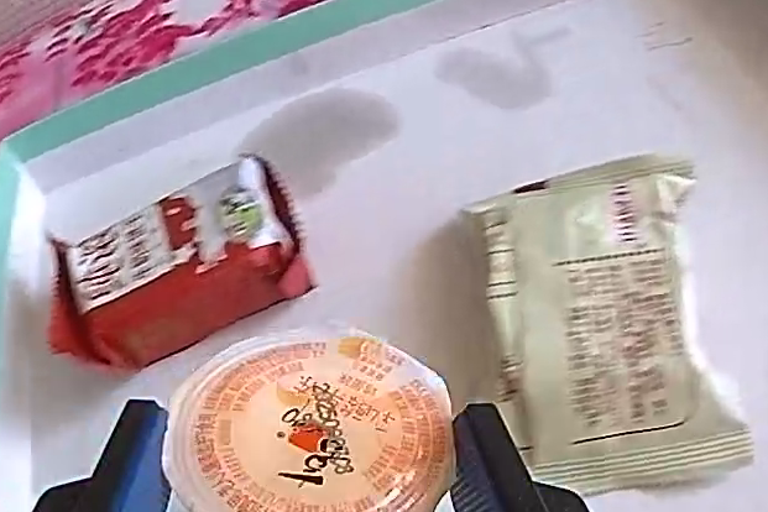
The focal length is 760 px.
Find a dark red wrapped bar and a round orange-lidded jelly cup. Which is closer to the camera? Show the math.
Dark red wrapped bar: pixel (184, 278), depth: about 20.4 cm
Round orange-lidded jelly cup: pixel (311, 452), depth: about 11.4 cm
Compare the depths: 11.4 < 20.4
Closer to the camera: round orange-lidded jelly cup
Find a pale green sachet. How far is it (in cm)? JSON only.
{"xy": [611, 325], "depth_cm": 16.2}
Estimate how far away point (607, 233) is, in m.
0.176
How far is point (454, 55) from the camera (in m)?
0.263
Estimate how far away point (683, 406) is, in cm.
15.0
